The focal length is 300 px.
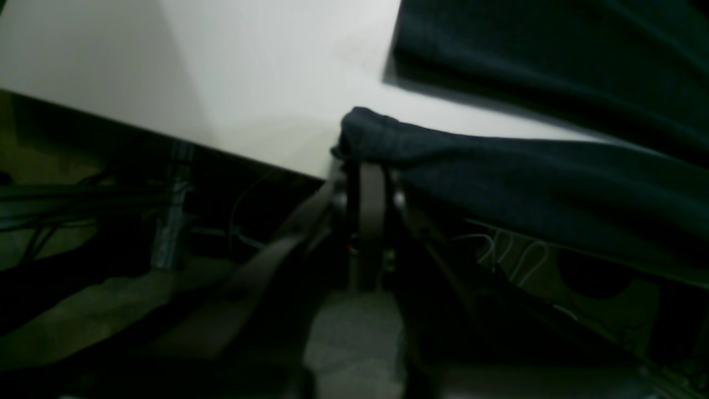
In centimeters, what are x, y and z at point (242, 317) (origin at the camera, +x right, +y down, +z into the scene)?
(-2.2, 2.2, 5.6)

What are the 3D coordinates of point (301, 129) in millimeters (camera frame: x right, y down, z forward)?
(-34, -42, 173)

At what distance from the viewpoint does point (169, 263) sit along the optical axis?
0.855 meters

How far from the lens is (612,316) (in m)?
0.911

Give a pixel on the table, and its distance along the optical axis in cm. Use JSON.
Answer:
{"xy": [249, 72], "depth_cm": 17.3}

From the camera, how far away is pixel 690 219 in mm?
157

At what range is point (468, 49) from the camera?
0.168 metres

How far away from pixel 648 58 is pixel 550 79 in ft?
0.189

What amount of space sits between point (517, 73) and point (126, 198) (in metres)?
0.807

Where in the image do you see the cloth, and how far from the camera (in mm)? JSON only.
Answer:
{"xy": [554, 177], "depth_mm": 159}

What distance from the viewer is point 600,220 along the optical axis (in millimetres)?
163

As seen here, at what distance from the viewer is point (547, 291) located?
0.928 meters

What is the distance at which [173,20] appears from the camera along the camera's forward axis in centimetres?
17.2

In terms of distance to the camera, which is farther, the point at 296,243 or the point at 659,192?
the point at 659,192

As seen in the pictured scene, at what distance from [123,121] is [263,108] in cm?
8.3

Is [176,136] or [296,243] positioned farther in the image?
[176,136]

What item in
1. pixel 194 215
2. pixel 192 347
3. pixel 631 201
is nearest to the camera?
pixel 192 347

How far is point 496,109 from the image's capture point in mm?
174

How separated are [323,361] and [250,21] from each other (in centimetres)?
99.0
